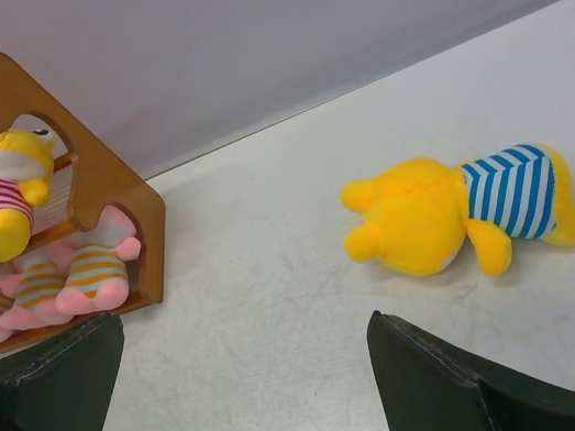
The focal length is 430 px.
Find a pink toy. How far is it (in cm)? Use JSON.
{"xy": [35, 286], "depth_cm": 60.6}
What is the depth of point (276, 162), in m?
0.623
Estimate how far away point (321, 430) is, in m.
0.425
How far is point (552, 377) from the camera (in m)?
0.356
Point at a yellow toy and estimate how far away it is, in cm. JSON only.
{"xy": [421, 206], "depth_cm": 40.1}
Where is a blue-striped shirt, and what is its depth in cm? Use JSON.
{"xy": [509, 184], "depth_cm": 36.7}
